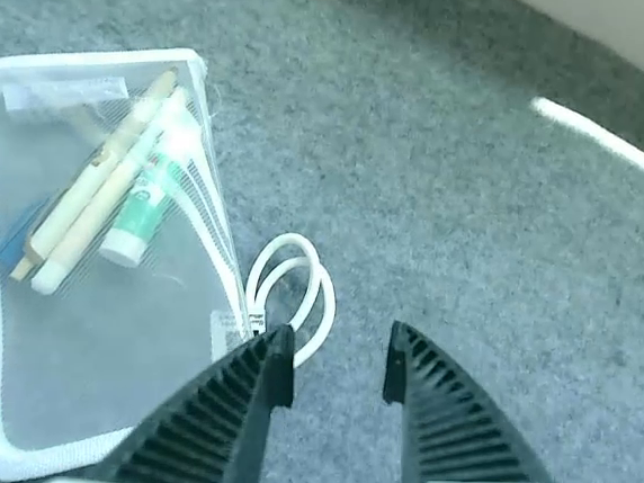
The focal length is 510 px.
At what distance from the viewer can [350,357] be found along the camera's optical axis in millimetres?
274

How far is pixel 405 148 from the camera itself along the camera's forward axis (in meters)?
0.339

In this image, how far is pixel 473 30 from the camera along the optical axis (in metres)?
0.401

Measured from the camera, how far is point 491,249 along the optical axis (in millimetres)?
325

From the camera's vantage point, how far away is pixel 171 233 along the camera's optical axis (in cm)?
27.5

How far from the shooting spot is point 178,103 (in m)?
0.303

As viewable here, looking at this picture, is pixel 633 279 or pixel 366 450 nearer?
pixel 366 450

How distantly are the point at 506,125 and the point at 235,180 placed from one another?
20.6cm

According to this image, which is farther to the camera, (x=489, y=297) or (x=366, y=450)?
(x=489, y=297)

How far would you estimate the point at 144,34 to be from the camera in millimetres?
320

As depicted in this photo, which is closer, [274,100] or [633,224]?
[274,100]

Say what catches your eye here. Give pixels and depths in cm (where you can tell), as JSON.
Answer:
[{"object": "carpet", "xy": [466, 142], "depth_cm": 35.4}, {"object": "clear pouch", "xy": [95, 354]}]

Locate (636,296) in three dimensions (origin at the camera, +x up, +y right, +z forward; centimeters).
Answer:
(-3.8, 21.4, 34.2)

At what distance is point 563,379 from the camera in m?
0.303

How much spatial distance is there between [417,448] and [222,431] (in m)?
0.036

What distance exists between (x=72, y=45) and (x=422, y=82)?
22.8 cm

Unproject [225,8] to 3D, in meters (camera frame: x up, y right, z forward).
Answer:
(0.157, -0.065, 0.344)

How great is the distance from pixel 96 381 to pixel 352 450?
12.9 centimetres
